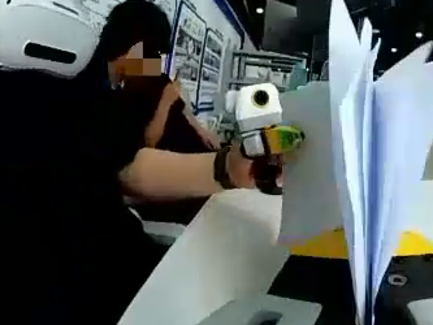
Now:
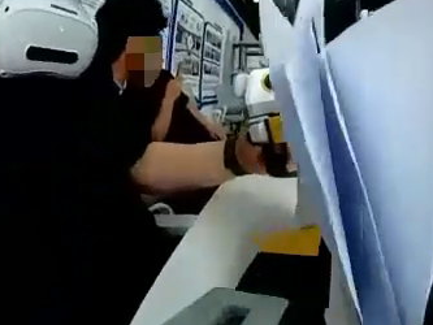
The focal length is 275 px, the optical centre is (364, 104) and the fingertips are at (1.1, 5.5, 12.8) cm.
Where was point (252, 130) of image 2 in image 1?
[247, 143]
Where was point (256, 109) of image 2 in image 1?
[249, 124]
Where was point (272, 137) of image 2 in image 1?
[269, 150]
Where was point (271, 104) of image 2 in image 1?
[266, 123]
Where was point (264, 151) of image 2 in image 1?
[255, 165]
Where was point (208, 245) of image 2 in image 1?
[197, 256]
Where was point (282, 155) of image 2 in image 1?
[275, 168]
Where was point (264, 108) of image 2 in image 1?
[258, 123]
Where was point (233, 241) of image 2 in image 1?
[222, 254]
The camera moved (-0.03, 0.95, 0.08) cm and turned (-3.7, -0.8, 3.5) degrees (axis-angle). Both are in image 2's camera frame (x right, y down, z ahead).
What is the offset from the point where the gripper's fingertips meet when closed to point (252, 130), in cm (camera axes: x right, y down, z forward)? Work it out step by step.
Same point in image 1: (247, 143)
Lens distortion: too large to triangulate
Depth ~ 30.9 cm
Right of the camera ~ -13.3 cm
Down from the camera ~ 3.2 cm
From the fingertips = (right, down, depth) - fingertips = (-13.3, 3.2, 30.9) - (1.1, 5.5, 12.8) = (-14.4, -2.3, 18.1) cm
Would closing now pinch that exact spot? no
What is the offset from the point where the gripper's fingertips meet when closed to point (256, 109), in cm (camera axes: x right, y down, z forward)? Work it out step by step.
Same point in image 1: (249, 124)
Lens distortion: small
Without the rotation = (249, 124) rotated by (3.7, 0.8, -3.5) degrees = (255, 113)
Parallax in y = 113 - 109 = 4 px, too small to triangulate
Depth ~ 34.0 cm
Right of the camera ~ -14.0 cm
Down from the camera ~ 0.7 cm
From the fingertips = (right, down, depth) - fingertips = (-14.0, 0.7, 34.0) - (1.1, 5.5, 12.8) = (-15.1, -4.8, 21.2) cm
Would closing now pinch that exact spot? no
